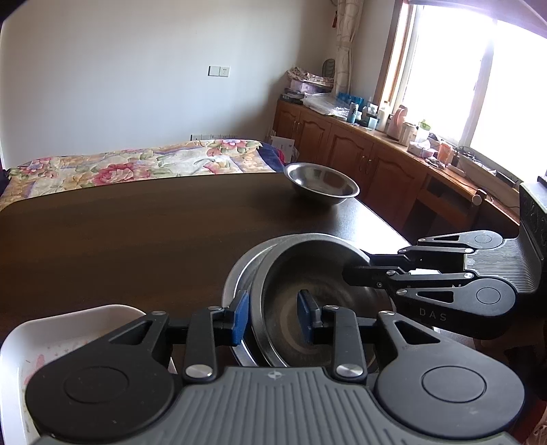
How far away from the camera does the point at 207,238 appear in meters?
0.298

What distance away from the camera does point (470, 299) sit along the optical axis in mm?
117

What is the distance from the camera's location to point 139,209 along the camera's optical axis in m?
0.315

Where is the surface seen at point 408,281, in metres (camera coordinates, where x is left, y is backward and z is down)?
(-0.091, -0.159, 0.030)

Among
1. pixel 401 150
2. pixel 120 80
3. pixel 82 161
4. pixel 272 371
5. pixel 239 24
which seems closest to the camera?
pixel 272 371

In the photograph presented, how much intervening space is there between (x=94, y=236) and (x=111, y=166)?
0.942 m

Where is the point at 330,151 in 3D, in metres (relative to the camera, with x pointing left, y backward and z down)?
(-0.361, -1.670, -0.602)

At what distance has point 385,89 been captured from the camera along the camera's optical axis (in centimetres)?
154.9

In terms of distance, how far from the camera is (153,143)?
179.3cm

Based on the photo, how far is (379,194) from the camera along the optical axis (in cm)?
137.4

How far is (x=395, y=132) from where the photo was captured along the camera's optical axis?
141.2cm

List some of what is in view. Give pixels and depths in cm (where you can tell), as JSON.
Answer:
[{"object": "floral cover", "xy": [137, 164], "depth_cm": 101.6}, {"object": "dark wooden table", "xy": [137, 233], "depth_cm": 27.7}, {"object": "steel bowl", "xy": [308, 260], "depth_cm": 21.0}, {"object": "wider steel basin", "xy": [236, 274]}]

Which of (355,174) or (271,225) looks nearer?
(271,225)

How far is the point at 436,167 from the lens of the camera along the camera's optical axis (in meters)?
1.107

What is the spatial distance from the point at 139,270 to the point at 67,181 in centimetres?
97.4

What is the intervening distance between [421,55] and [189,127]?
193.0 centimetres

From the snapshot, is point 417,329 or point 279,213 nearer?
point 417,329

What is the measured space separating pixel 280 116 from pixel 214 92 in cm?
62.9
